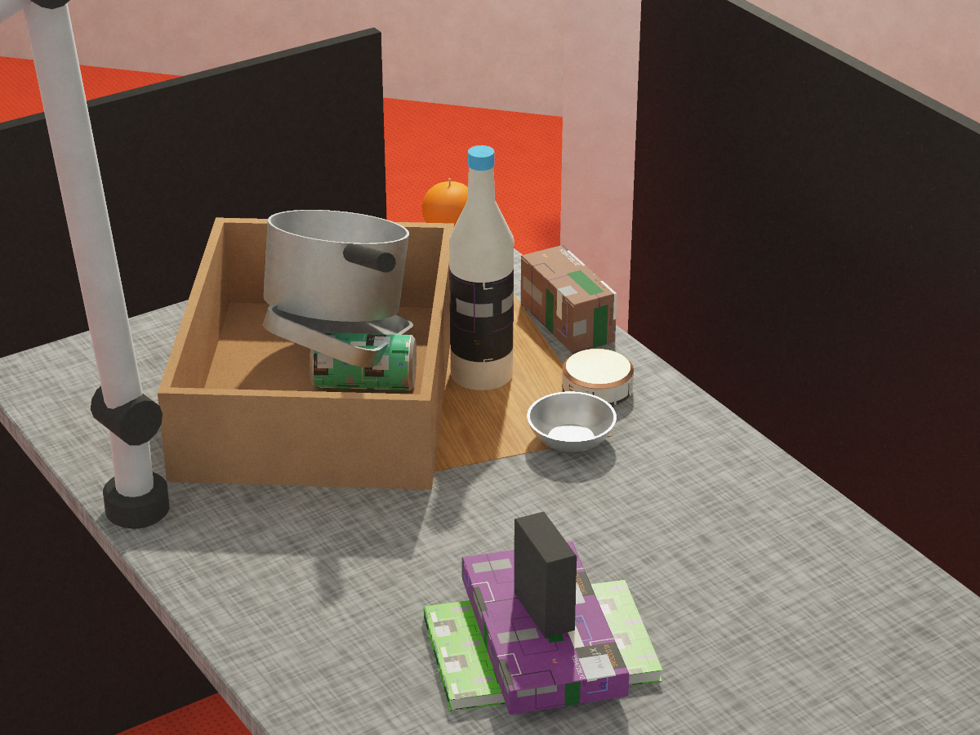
- Can the hand, opened 0.05 m, get around the can near x=599, y=375? (Y/N)
- N
- What's the z-distance of the box near x=545, y=574 from the camera, in metres? Round it. Reply in plain English.
- Along the camera's viewing axis, the box near x=545, y=574 is 2.0 m out.
- how far away is the pot from the camera in this shot
(Unit: metres) Round it. Reply in plain English.
- From where the picture was taken, the pot is about 2.5 m away.
- Could you tell me whether the bottle would fit into a gap 0.1 m wide? (Y/N)
- Y
- Checking: how far is the can near x=599, y=375 from my camera right now, in metres? Round it. Reply in plain English.
- In camera coordinates, the can near x=599, y=375 has a depth of 2.5 m.
